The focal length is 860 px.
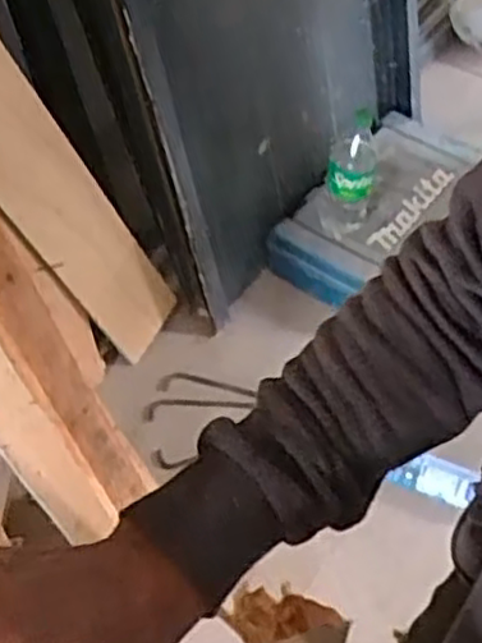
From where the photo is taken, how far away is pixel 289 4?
4.485ft

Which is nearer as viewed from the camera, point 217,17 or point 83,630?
point 83,630

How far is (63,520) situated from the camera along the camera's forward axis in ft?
3.82

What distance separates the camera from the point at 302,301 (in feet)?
5.07

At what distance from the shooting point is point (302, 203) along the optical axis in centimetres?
160.6

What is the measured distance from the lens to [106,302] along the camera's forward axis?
1394mm

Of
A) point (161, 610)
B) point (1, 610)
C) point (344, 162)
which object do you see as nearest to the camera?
point (1, 610)

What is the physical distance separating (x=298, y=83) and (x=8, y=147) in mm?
570

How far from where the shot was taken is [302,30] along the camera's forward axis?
4.649 ft

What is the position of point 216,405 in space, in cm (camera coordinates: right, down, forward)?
(-4.0, 13.8, 142.9)

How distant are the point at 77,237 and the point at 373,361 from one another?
3.190 ft

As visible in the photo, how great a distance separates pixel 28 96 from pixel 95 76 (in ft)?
0.60

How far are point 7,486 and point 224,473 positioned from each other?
39.62 inches

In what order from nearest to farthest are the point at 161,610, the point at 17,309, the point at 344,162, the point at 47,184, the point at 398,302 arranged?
the point at 161,610 < the point at 398,302 < the point at 17,309 < the point at 47,184 < the point at 344,162

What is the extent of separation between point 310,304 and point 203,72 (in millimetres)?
462

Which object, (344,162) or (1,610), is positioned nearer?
(1,610)

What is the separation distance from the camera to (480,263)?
1.291ft

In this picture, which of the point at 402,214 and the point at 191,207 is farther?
the point at 402,214

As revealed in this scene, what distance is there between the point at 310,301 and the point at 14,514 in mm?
619

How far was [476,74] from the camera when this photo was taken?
1839 mm

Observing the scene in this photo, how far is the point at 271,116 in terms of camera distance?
58.21 inches

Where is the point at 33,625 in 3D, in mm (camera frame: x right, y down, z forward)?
(-76, 111, 320)

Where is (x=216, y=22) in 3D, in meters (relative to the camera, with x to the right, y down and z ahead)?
(-0.037, -0.455, 1.274)
